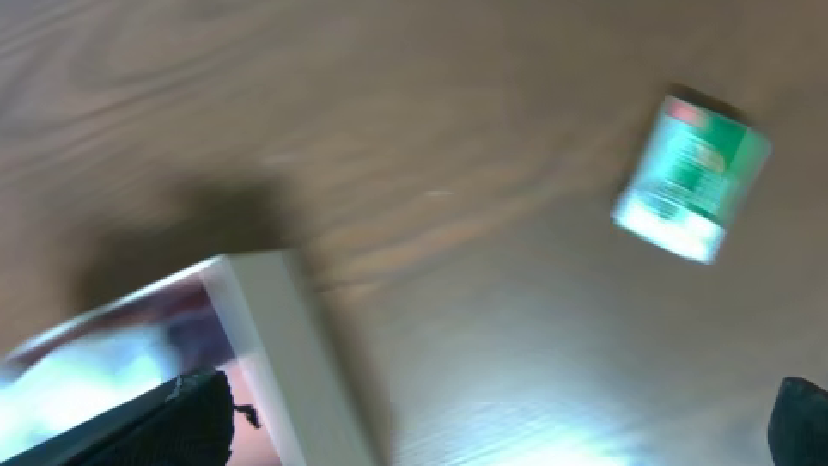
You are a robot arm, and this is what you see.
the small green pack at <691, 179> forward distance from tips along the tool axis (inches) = 9.8
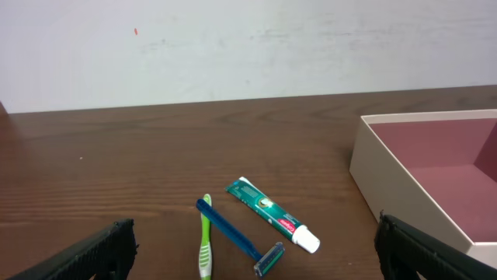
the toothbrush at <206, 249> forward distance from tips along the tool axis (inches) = 4.3
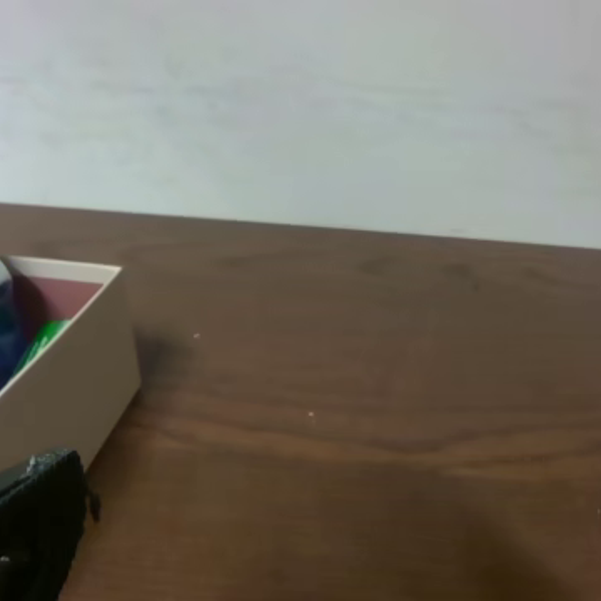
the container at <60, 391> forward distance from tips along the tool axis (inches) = 6.0
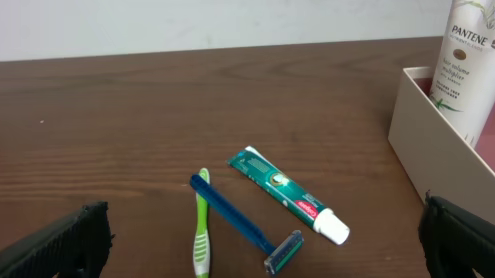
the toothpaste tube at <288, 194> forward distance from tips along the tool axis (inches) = 6.0
